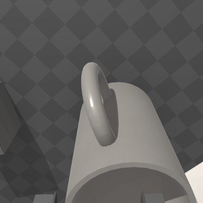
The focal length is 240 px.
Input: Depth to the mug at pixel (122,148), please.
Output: ~12.5 cm
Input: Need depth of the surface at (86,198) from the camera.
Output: ~16.5 cm
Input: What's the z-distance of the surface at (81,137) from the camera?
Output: ~16.2 cm
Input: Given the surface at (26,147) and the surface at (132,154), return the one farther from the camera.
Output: the surface at (26,147)
